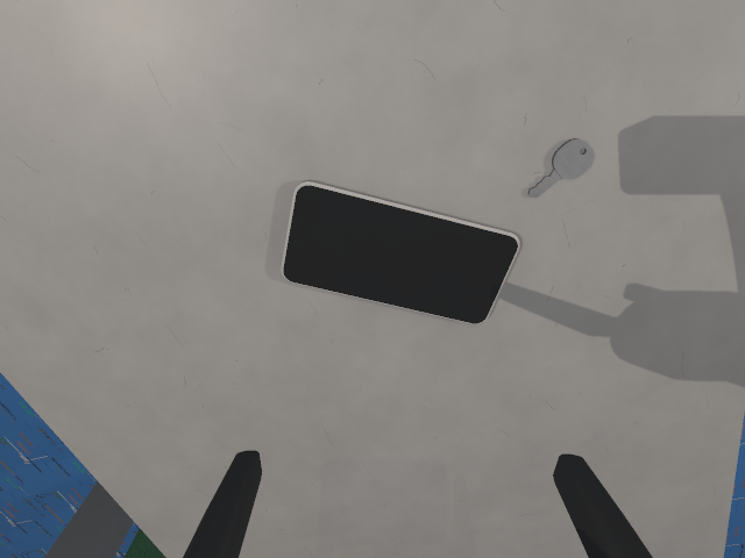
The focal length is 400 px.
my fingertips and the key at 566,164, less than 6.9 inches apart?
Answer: no
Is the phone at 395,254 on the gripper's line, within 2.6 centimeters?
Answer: yes
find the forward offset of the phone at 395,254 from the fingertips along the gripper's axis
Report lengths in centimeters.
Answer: Close to 18.1 centimeters.
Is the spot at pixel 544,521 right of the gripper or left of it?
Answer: Right, I think.
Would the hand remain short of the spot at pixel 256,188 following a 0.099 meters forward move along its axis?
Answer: yes
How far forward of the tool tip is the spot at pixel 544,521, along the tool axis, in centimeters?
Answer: It's 18.6 centimeters.
